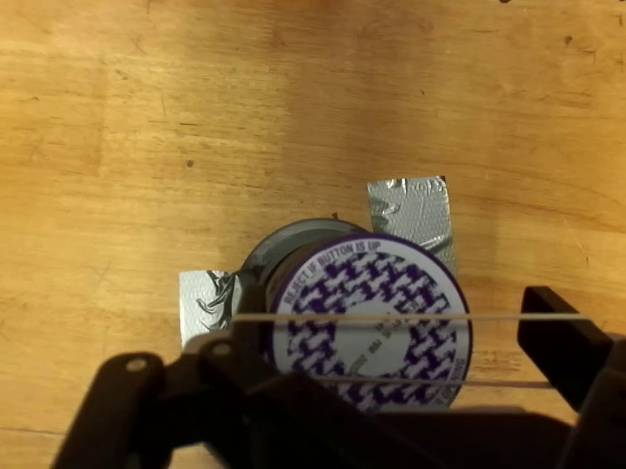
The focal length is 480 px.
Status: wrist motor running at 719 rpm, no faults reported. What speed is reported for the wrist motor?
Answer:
719 rpm
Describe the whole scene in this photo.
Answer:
A dark gripper with pale bands stretched across it is positioned over a round lid with a purple and white pattern. The lid sits above a grey round base on a wooden surface, with pieces of silver tape beside it.
Please tell me the depth of the thin pale elastic at (498, 317) as seen from the camera. A rough figure will do.
Answer:
The distance from the camera to the thin pale elastic at (498, 317) is 11 in.
Next, the distance between the thin pale elastic at (498, 317) and the spot at pixel (231, 137). A rough figure will do.
Answer:
Between the thin pale elastic at (498, 317) and the spot at pixel (231, 137), the distance is 8 in.
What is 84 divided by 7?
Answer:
84 divided by 7 is 12.
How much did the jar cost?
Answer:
The photo doesn't show what the jar cost, so I can't tell.
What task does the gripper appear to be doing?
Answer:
Gripping or turning a jar lid
